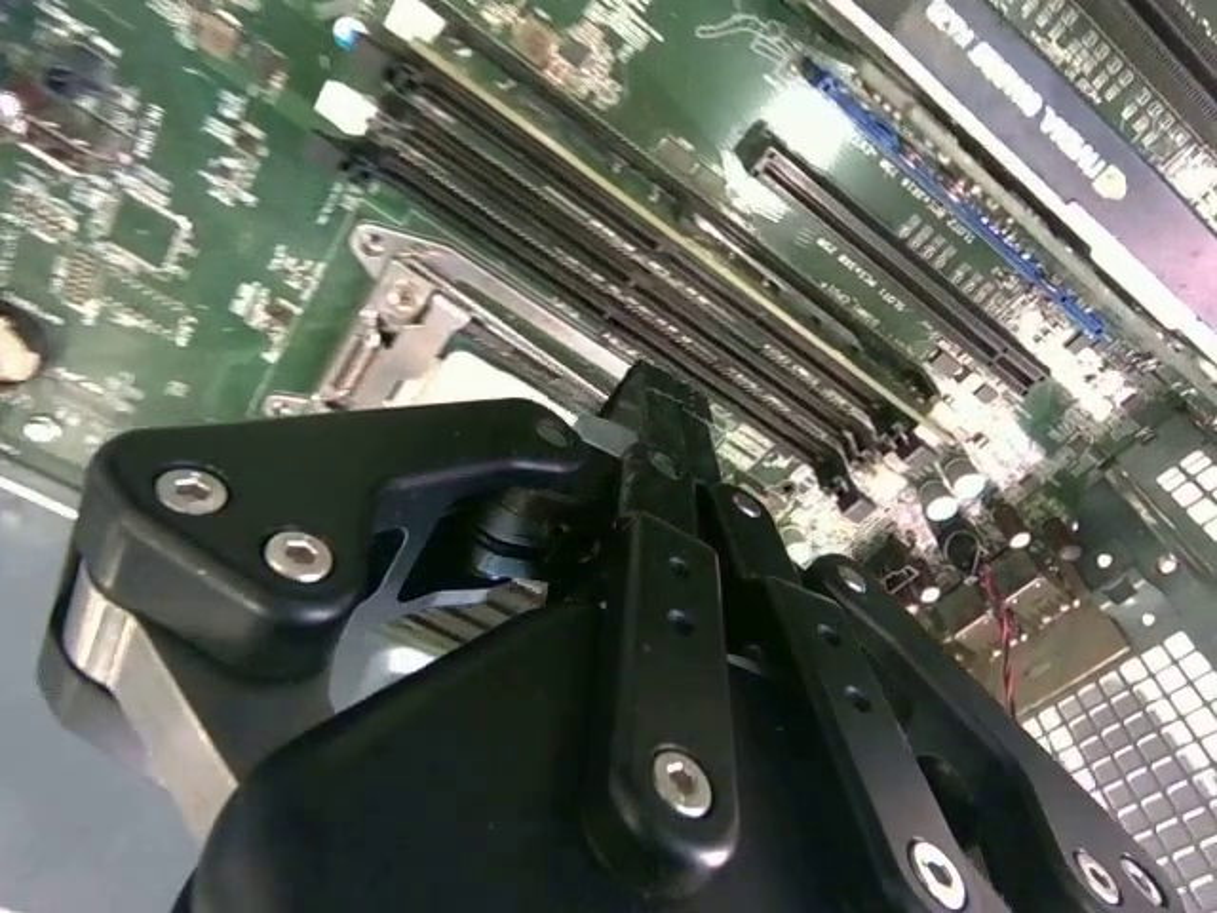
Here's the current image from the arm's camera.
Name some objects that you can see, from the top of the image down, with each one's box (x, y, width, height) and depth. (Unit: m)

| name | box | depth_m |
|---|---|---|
| green motherboard | [0, 0, 1217, 550] | 0.178 |
| black RAM module | [738, 126, 310, 268] | 0.172 |
| red wire | [979, 565, 38, 152] | 0.211 |

